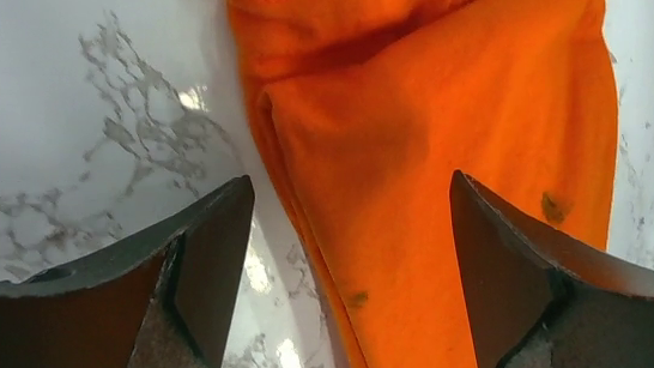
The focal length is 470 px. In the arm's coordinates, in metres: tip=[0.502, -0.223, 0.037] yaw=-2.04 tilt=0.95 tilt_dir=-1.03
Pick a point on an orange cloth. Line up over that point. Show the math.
Orange cloth: at (406, 61)
Where the gripper would land: (347, 185)
Gap right in the image: about 0.017 m
Gap up in the image: about 0.039 m
Image right, in the arm's axes = (cos(yaw), sin(yaw)) = (cos(-2.04), sin(-2.04)) = (-0.452, -0.892)
Image up, in the arm's axes = (-sin(yaw), cos(yaw)) = (0.892, -0.452)
Move = gap right * image right + gap up * image up = 0.017 * (-0.452, -0.892) + 0.039 * (0.892, -0.452) = (0.027, -0.033) m
Target = tip + move = (0.502, -0.223) + (0.027, -0.033) = (0.529, -0.256) m
Distance to move = sqrt(0.027^2 + (-0.033)^2) = 0.043 m
Lined up before moving (within 0.02 m)? 0.043 >= 0.02, so no
